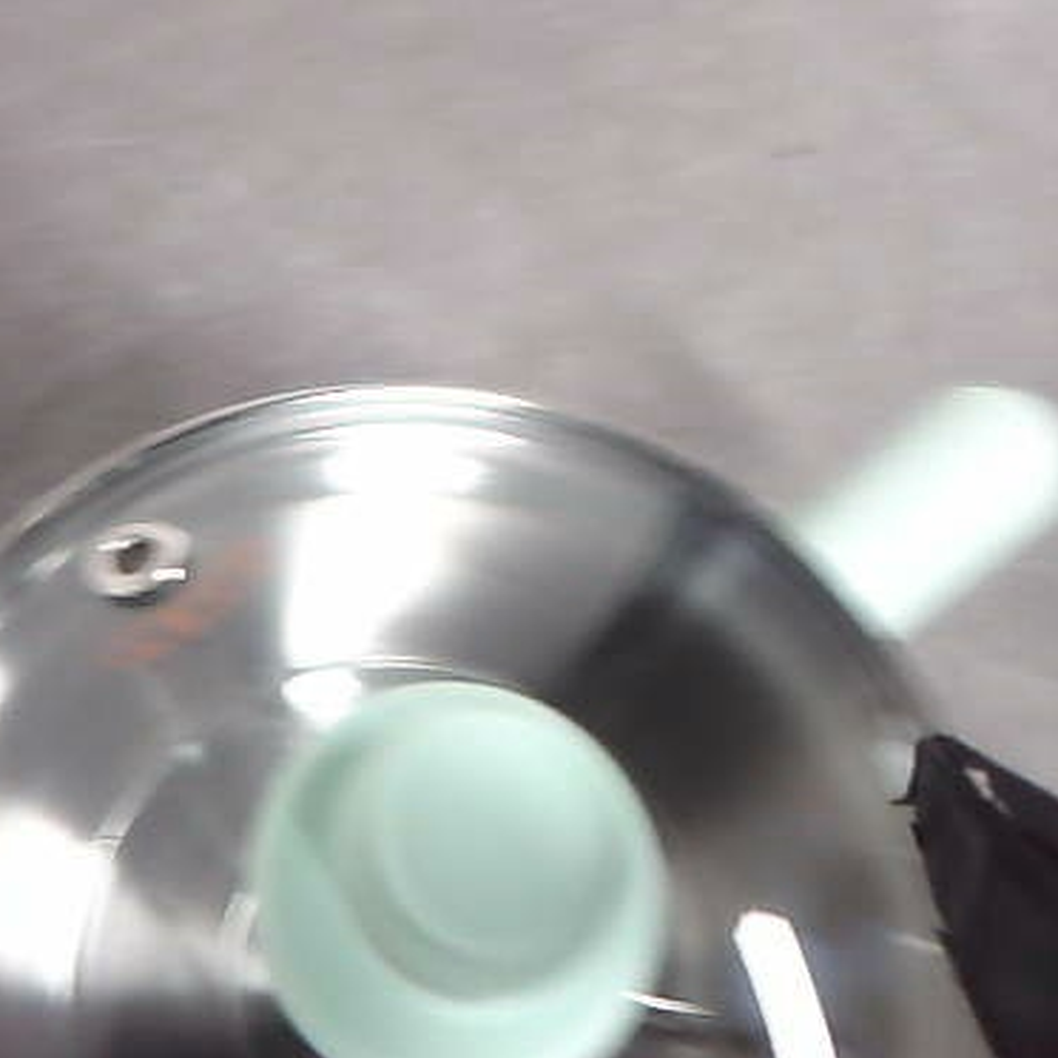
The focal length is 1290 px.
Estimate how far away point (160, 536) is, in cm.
18.9
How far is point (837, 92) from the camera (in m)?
0.457
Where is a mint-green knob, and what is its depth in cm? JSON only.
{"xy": [459, 857], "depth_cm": 13.6}
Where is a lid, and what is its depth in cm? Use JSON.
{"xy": [445, 615], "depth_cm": 21.4}
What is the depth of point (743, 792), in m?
0.207
